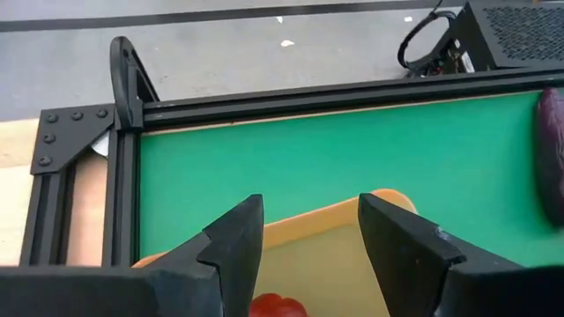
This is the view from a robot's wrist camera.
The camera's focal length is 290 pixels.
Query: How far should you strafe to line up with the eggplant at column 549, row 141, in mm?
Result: 247 mm to the right.
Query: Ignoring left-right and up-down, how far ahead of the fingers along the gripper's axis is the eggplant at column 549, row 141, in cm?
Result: Approx. 17.0 cm.
